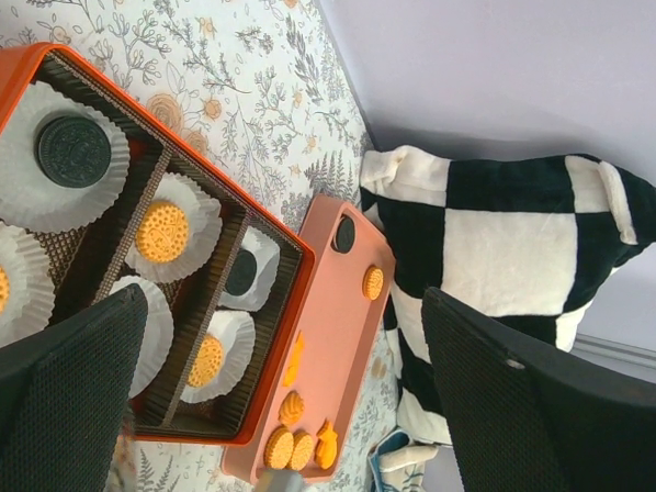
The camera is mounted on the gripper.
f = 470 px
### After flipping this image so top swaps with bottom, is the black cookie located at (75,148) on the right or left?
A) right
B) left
B) left

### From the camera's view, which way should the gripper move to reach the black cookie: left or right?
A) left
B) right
A) left

